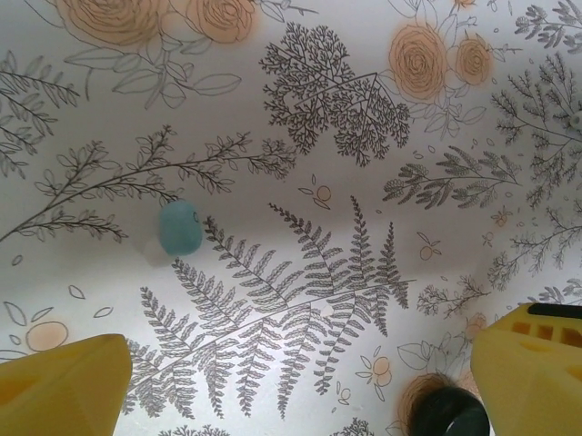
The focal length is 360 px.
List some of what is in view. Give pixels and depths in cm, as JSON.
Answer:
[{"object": "black case", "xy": [450, 413], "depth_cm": 19.2}]

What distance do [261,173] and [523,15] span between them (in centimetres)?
20.1

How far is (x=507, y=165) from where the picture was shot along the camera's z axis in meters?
0.223

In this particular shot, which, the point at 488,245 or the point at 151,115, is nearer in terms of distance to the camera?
the point at 151,115

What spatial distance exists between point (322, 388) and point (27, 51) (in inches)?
7.37

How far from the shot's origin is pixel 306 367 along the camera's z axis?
173mm

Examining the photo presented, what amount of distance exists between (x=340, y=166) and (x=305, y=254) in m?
0.046

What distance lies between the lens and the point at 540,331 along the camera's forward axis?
0.542ft

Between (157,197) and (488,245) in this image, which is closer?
(157,197)

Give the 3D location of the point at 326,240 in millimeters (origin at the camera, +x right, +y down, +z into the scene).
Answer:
(16, 11, 173)

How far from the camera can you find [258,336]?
0.162 m

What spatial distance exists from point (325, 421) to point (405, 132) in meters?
0.156

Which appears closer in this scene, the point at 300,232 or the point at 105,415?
the point at 105,415

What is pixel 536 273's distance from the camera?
0.791 ft

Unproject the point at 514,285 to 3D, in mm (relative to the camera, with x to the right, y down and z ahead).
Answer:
(146, 44, 232)

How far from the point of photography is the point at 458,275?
21.1cm

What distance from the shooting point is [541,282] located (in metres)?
0.244

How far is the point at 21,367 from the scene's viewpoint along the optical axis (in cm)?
7.1
